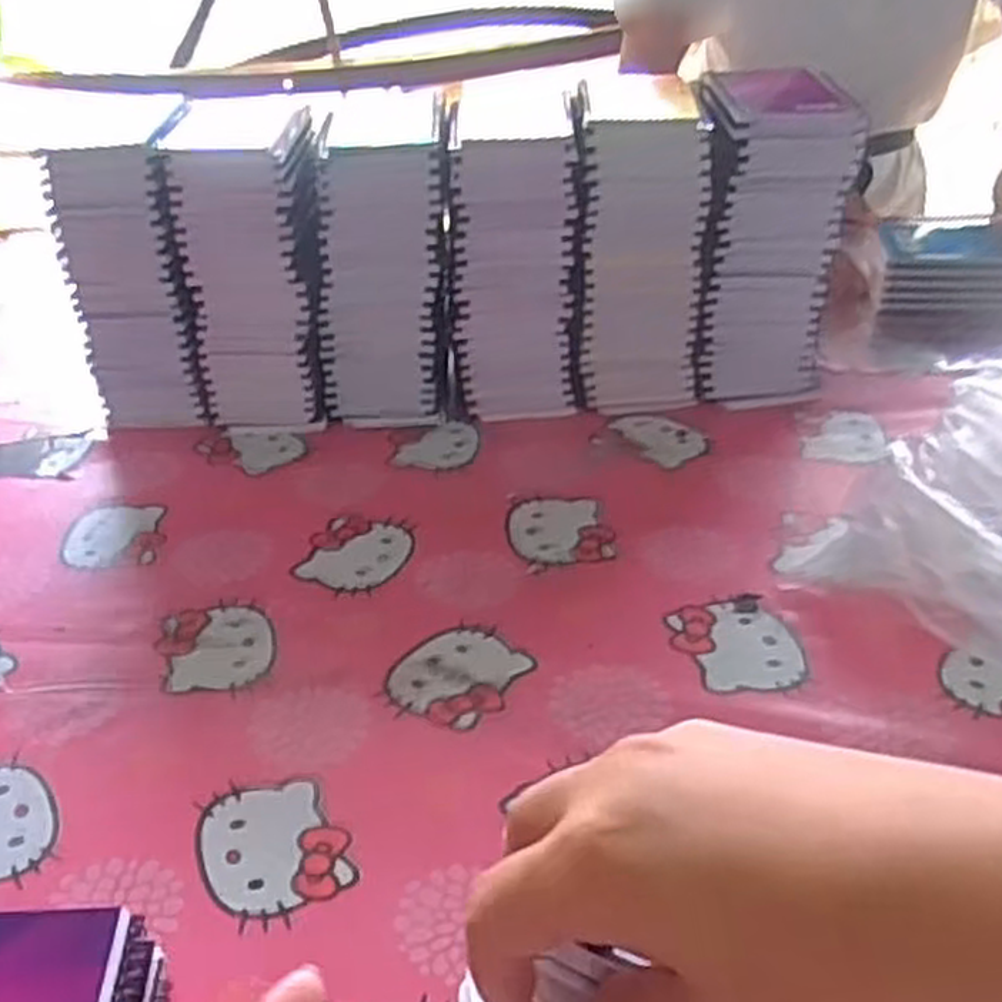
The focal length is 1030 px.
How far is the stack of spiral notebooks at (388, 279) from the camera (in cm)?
84.5
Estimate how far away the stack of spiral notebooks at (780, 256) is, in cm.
82.7
